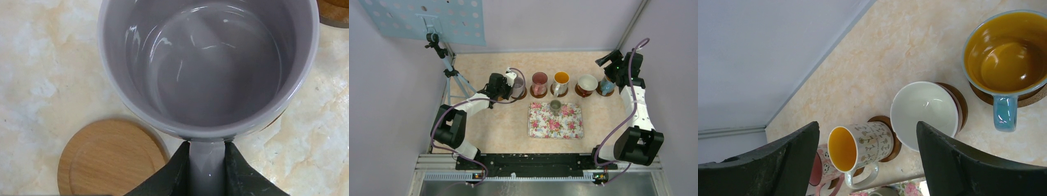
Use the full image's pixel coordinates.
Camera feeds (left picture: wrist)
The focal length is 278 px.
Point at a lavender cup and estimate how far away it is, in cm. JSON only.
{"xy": [207, 43], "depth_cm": 16.1}
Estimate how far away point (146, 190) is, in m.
0.084
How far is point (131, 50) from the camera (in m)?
0.142
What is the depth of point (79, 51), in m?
0.223
